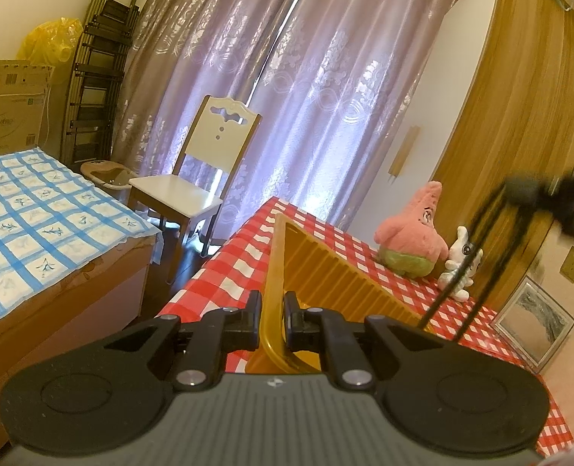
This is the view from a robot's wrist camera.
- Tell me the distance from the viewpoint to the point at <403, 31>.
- 1183 mm
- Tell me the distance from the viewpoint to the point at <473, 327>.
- 553 mm
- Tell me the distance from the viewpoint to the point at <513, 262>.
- 692 mm
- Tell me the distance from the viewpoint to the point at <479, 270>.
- 721 mm
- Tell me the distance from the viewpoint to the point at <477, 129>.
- 604 mm
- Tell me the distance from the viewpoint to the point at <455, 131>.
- 620 mm
